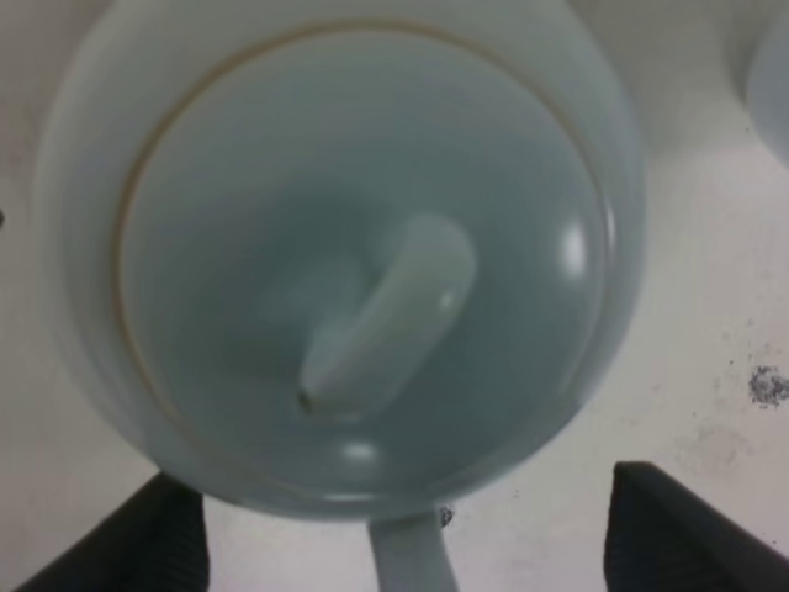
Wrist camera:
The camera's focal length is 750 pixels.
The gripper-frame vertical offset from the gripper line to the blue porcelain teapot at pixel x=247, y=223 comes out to 6 cm up.
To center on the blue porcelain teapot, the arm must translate left.
